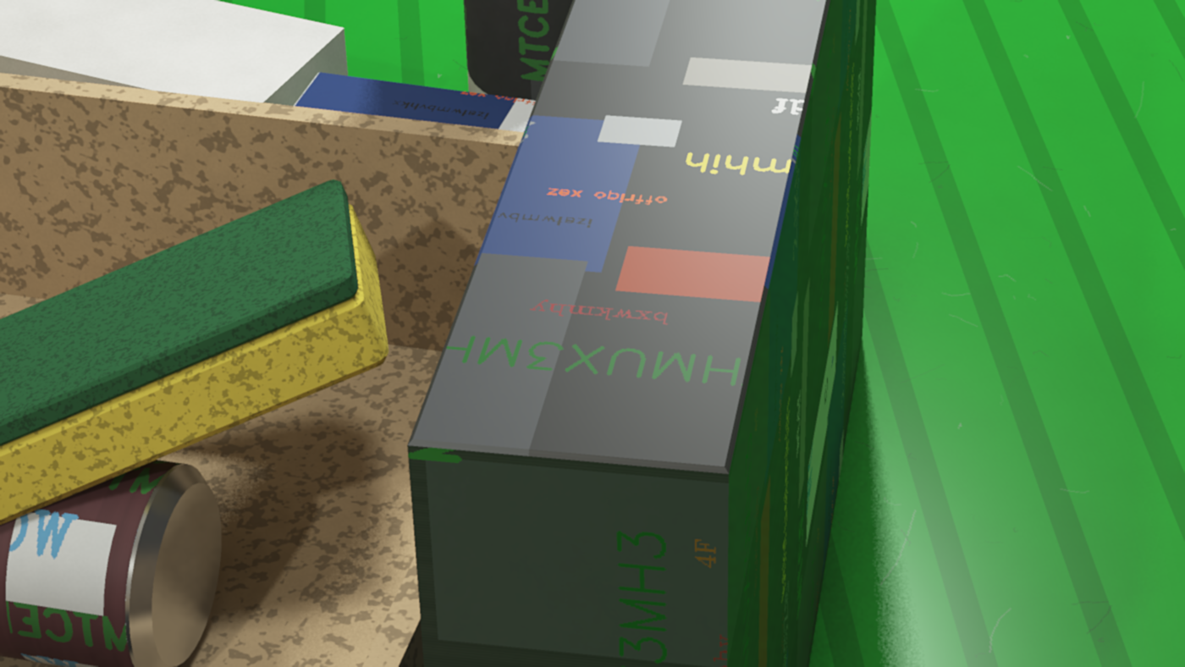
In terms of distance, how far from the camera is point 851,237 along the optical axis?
71.4cm

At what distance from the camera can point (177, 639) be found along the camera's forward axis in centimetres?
67.1

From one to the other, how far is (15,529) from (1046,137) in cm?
38.2

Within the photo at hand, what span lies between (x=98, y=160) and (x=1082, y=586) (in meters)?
0.299

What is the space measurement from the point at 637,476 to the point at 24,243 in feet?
1.312

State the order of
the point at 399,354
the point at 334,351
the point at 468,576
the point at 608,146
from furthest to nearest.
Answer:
1. the point at 399,354
2. the point at 334,351
3. the point at 608,146
4. the point at 468,576

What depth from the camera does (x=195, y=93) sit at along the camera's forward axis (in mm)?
813

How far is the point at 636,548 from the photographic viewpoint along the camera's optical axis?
460 millimetres

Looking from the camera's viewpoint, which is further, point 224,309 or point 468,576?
point 224,309

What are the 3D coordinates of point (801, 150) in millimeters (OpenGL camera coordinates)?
(41, 36, -538)

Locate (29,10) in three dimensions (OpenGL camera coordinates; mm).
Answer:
(-175, 100, -857)

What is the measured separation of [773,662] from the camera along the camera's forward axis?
0.571 meters

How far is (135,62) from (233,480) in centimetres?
15.2

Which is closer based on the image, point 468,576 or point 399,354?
point 468,576

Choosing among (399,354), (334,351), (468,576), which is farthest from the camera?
(399,354)

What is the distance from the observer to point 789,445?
1.858 ft

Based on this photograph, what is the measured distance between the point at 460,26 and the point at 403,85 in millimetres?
173

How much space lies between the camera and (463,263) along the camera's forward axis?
2.536 ft

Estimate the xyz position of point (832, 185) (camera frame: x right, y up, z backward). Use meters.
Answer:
(0.055, 0.034, -0.629)

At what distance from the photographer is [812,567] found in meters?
0.665

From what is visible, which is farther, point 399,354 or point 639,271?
point 399,354

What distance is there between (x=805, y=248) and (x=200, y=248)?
19.3 cm

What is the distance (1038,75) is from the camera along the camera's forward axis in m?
0.920
